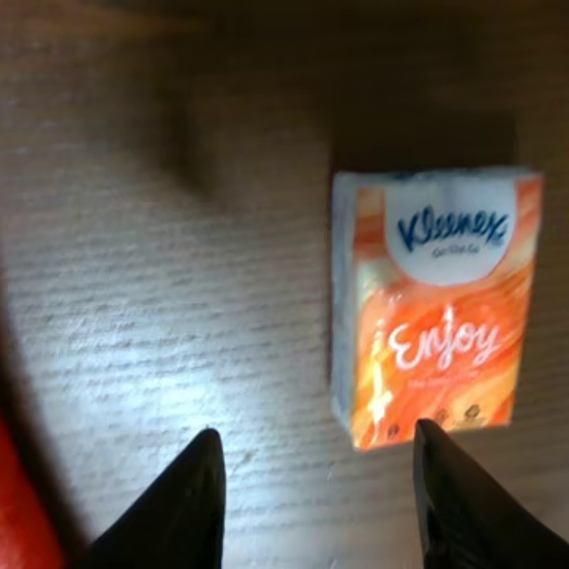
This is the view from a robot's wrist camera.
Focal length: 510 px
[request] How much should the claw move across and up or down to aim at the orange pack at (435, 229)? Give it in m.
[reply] 0.030 metres right, 0.032 metres up
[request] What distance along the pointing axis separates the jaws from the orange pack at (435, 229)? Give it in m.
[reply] 0.044 metres
